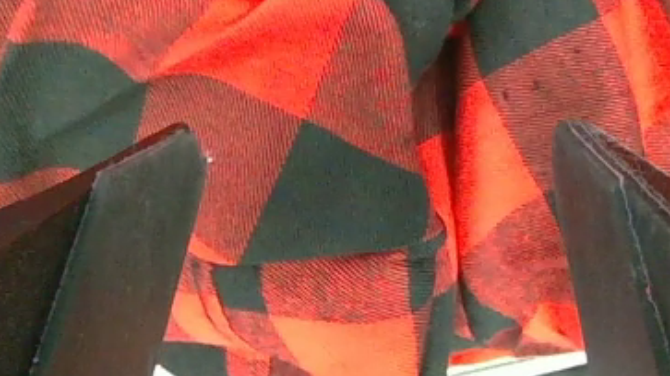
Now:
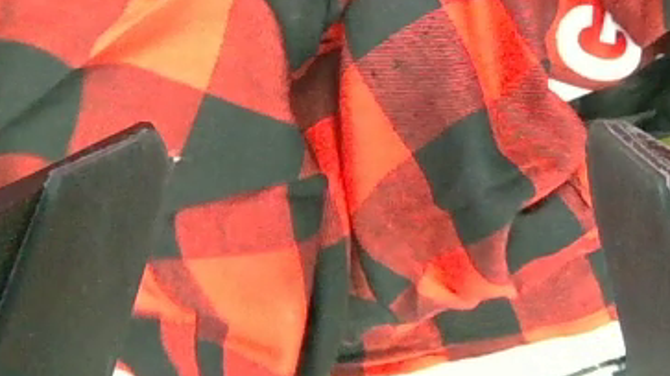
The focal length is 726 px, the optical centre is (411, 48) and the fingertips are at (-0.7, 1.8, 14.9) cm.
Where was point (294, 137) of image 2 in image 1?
[416, 187]
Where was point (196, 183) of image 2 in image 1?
[290, 232]
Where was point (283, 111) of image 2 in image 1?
[404, 155]
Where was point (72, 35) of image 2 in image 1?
[136, 40]
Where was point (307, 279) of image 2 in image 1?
[419, 349]
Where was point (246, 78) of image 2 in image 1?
[359, 108]
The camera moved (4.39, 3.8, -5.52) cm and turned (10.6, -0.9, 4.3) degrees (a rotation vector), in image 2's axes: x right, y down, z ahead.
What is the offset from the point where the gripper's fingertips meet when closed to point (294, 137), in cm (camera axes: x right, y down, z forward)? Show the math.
Same point in image 1: (416, 187)
Lens distortion: small
Without the rotation = (416, 187) rotated by (-10.6, 0.9, -4.3) degrees = (444, 332)
Parallax in y = 332 - 137 = 195 px
Pixels from centre = 332 - 48 = 284 px
Depth = (focal length * move down - pixels from centre * move ahead) / parallax = (726 * 3.8 - 284 * (-5.52)) / 195 = (2758.8 - (-1567.68)) / 195 = 4326.48 / 195 = 22.2 cm
Right of the camera = (x - centre x) * depth / focal length = (294 - 411) * 22.2 / 726 = -3.6 cm
Down from the camera = (y - centre y) * depth / focal length = (137 - 48) * 22.2 / 726 = 2.7 cm
Offset = (right, down, depth) - fingertips = (-3.6, 2.7, 22.2) - (-0.7, 1.8, 14.9) = (-2.9, 0.9, 7.3) cm
Would closing now pinch that exact spot? no
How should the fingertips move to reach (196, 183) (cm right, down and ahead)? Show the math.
Same point in image 1: (290, 232)
Lens distortion: small
Without the rotation = (290, 232) rotated by (-10.6, 0.9, -4.3) degrees = (314, 392)
Parallax in y = 392 - 183 = 209 px
Pixels from centre = 392 - 48 = 344 px
Depth = (focal length * move down - pixels from centre * move ahead) / parallax = (726 * 3.8 - 344 * (-5.52)) / 209 = (2758.8 - (-1898.88)) / 209 = 4657.68 / 209 = 22.3 cm
Right of the camera = (x - centre x) * depth / focal length = (196 - 411) * 22.3 / 726 = -6.6 cm
Down from the camera = (y - centre y) * depth / focal length = (183 - 48) * 22.3 / 726 = 4.1 cm
Offset = (right, down, depth) - fingertips = (-6.6, 4.1, 22.3) - (-0.7, 1.8, 14.9) = (-5.9, 2.3, 7.4) cm
Would closing now pinch that exact spot? no
